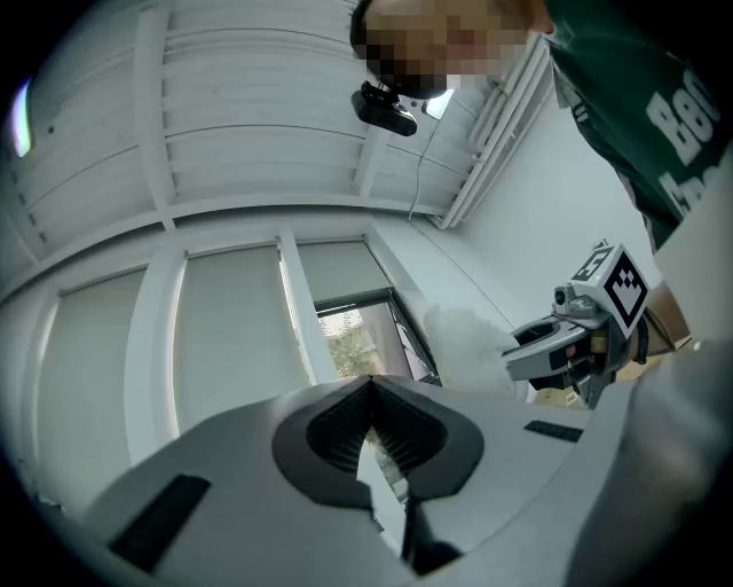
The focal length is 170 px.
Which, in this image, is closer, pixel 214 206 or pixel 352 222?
pixel 214 206

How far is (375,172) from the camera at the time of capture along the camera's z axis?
1.26 meters

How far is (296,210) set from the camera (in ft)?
4.25

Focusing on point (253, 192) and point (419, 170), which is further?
point (419, 170)

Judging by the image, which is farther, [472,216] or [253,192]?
[472,216]

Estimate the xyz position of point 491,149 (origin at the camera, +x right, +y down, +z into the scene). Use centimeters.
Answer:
(140.1, -162.0, 136.4)

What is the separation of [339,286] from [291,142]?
1.11 metres

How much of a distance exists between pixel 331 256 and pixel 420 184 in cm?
130.3

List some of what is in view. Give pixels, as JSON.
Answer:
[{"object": "duster", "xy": [470, 345]}]

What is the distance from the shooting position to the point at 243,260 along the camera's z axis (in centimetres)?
107.5

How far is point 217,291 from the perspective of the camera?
87.9cm

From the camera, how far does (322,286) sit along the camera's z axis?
1.16m

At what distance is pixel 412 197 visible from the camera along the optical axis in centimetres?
178.7

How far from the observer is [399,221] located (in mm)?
1721

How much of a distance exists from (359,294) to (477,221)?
194.6 centimetres

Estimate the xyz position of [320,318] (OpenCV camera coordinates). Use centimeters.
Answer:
(-33.1, 17.6, 116.7)

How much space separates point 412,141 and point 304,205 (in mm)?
1164

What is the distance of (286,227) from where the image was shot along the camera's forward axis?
47.04 inches
